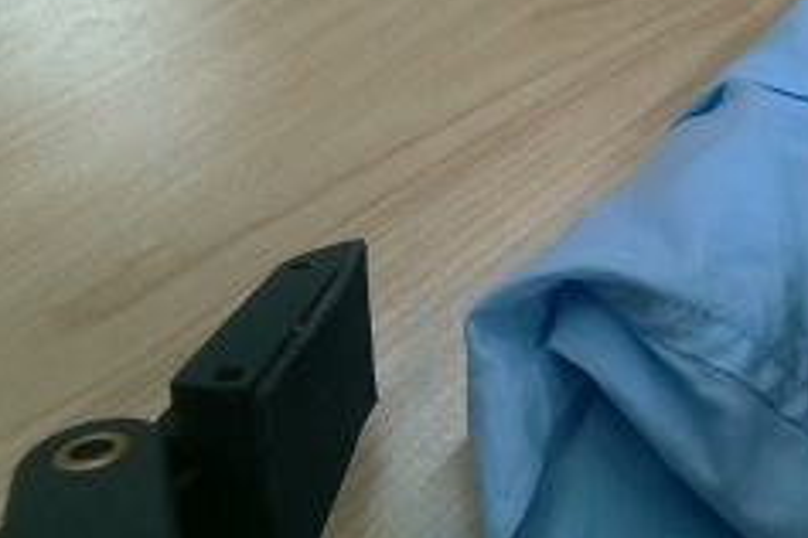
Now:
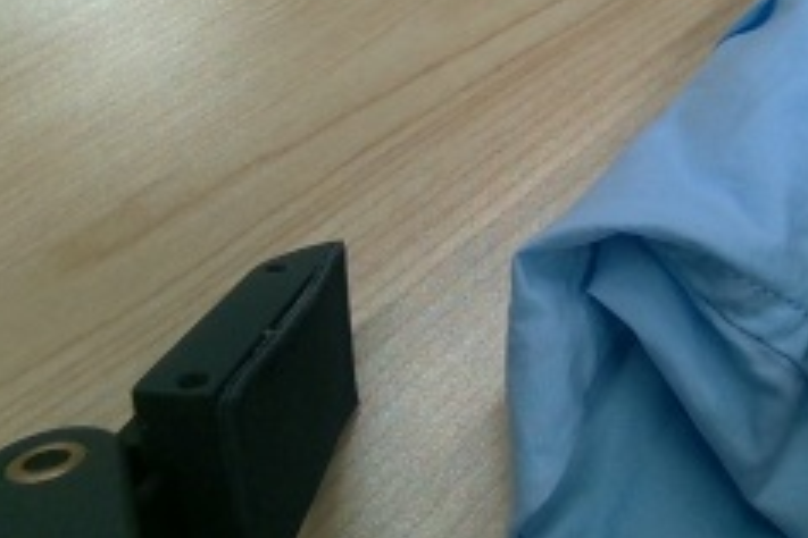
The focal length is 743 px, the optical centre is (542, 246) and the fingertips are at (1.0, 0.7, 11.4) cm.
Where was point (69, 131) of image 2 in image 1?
[73, 199]
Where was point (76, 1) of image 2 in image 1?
[82, 77]
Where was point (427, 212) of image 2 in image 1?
[404, 278]
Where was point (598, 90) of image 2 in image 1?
[564, 164]
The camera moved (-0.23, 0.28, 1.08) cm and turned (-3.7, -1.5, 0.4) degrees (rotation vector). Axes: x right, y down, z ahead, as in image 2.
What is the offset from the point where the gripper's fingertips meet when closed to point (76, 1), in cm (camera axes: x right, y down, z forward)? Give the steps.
Match in image 1: (82, 77)
Lens distortion: small
Without the rotation = (82, 77) rotated by (3.7, 1.5, -0.4) degrees = (100, 32)
Disparity in y = 32 - 1 = 31 px
Pixels from centre = 32 - 246 = -214 px
Depth = (focal length * move down - pixels from centre * move ahead) / disparity = (743 * 0.28 - (-214) * 1.08) / 31 = (208.04 - (-231.12)) / 31 = 439.16 / 31 = 14.2 cm
Right of the camera = (x - centre x) * depth / focal length = (76 - 542) * 14.2 / 743 = -8.9 cm
Down from the camera = (y - centre y) * depth / focal length = (1 - 246) * 14.2 / 743 = -4.7 cm
From the fingertips = (right, down, depth) - fingertips = (-8.9, -4.7, 14.2) - (1.0, 0.7, 11.4) = (-9.9, -5.4, 2.8) cm
Between the fingers? no
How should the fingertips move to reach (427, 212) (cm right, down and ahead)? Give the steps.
Match in image 1: (404, 278)
Lens distortion: small
Without the rotation = (404, 278) rotated by (3.7, 1.5, -0.4) degrees = (424, 231)
Disparity in y = 231 - 212 = 19 px
Pixels from centre = 231 - 246 = -15 px
Depth = (focal length * move down - pixels from centre * move ahead) / disparity = (743 * 0.28 - (-15) * 1.08) / 19 = (208.04 - (-16.2)) / 19 = 224.24 / 19 = 11.8 cm
Right of the camera = (x - centre x) * depth / focal length = (427 - 542) * 11.8 / 743 = -1.8 cm
Down from the camera = (y - centre y) * depth / focal length = (212 - 246) * 11.8 / 743 = -0.5 cm
From the fingertips = (right, down, depth) - fingertips = (-1.8, -0.5, 11.8) - (1.0, 0.7, 11.4) = (-2.8, -1.2, 0.4) cm
Between the fingers? maybe
